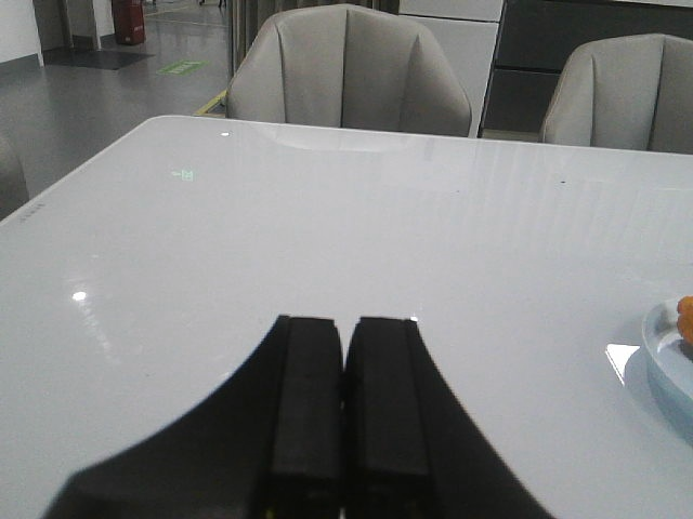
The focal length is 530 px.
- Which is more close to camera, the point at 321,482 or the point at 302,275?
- the point at 321,482
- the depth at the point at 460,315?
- 0.426 m
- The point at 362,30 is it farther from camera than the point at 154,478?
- yes
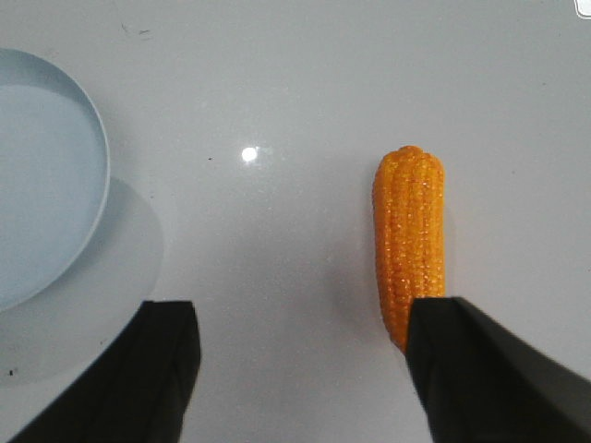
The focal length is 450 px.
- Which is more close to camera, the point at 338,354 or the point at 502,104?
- the point at 338,354
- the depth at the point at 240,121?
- 0.378 m
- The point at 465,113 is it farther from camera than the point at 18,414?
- yes
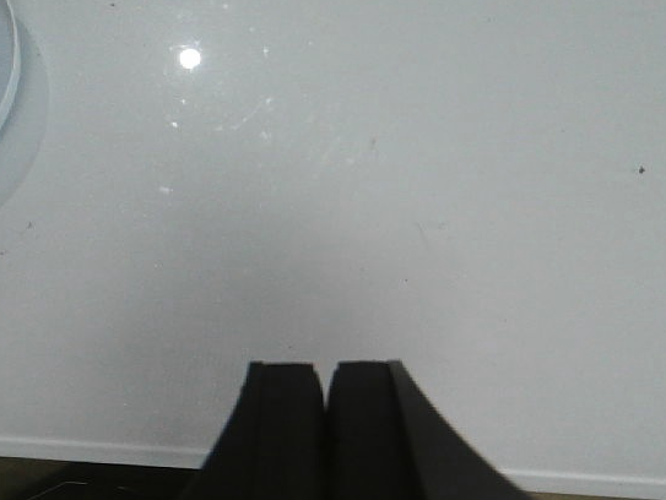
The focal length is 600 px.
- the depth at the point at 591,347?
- 0.322 m
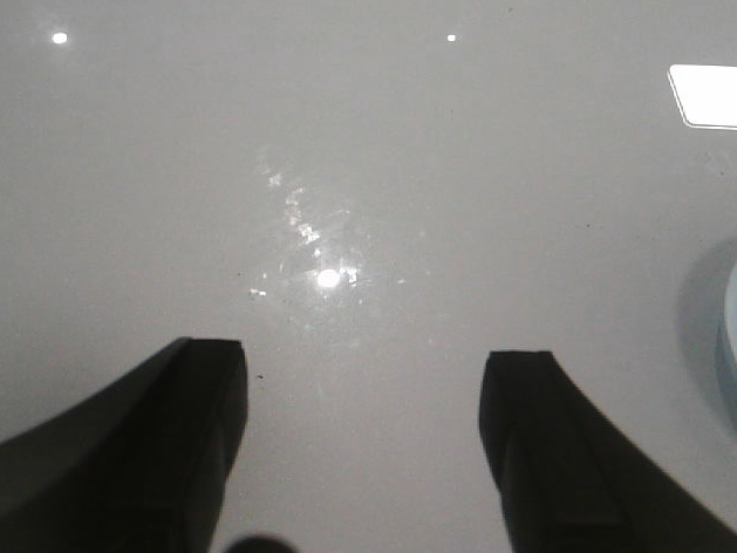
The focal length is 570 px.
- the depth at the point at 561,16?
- 0.504 m
